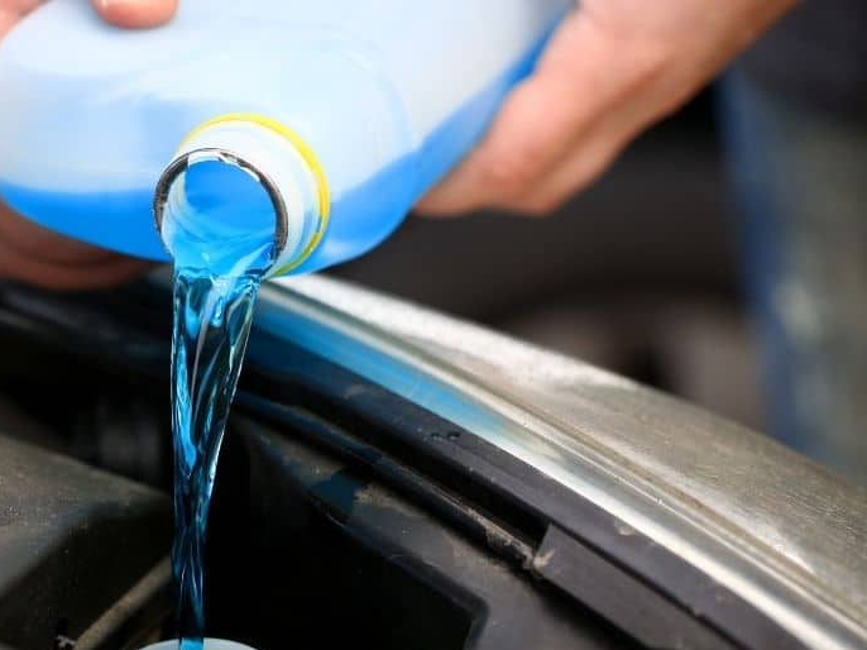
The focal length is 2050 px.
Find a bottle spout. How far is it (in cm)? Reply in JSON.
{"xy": [244, 191], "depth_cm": 59.1}
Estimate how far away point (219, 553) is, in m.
0.639
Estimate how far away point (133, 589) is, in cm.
59.6
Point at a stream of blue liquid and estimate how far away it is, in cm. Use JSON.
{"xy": [206, 359], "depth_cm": 60.3}
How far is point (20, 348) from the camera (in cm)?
70.0
